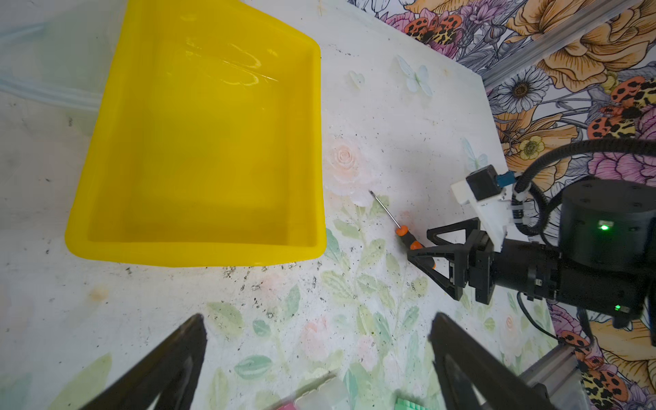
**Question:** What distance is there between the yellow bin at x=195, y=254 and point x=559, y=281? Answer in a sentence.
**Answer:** From the yellow bin at x=195, y=254 to point x=559, y=281 it is 13.9 inches.

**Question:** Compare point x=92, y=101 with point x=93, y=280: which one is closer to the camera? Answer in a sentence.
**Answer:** Of point x=92, y=101 and point x=93, y=280, the one in front from the camera's view is point x=93, y=280.

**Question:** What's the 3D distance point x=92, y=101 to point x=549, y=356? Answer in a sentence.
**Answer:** The straight-line distance between point x=92, y=101 and point x=549, y=356 is 34.8 inches.

